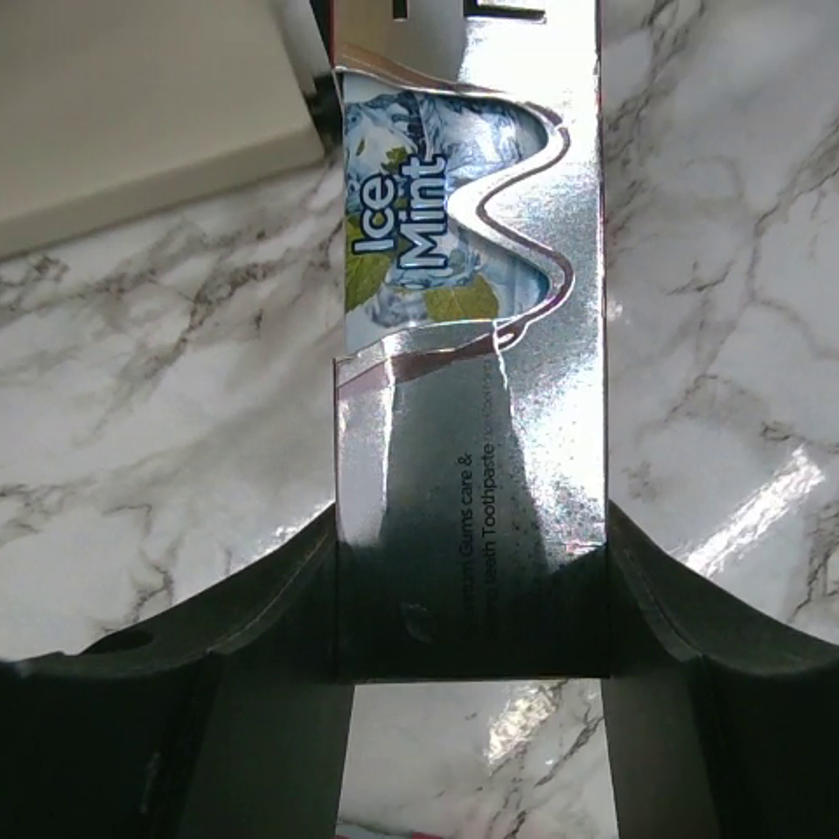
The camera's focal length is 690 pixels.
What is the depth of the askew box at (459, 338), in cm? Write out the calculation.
Real size ≈ 4.3 cm
Opposite edges: (347, 340), (603, 337)
Size in pixels = √((603 − 347)² + (340 − 337)²) = 256 px
Distance from the camera = focal length × real size ÷ size in pixels = 690 × 4.3 ÷ 256 = 11.6 cm
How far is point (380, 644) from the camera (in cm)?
11.4
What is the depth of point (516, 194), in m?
0.115
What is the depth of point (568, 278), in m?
0.116
